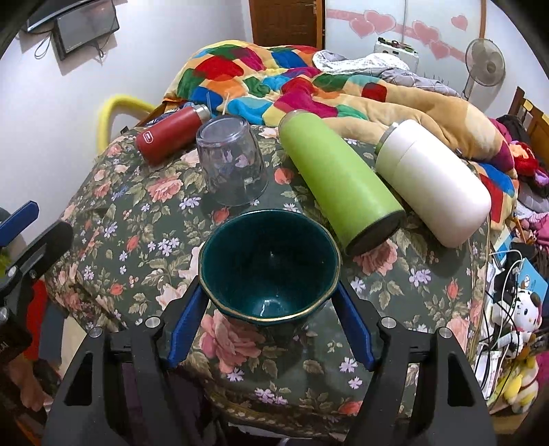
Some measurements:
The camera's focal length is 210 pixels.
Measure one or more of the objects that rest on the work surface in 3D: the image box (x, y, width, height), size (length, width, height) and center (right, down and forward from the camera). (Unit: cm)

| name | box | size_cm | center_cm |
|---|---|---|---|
| green tumbler | [279, 110, 126, 146] | [16.5, 5.3, 6.2] | [5.3, -4.7, 20.7] |

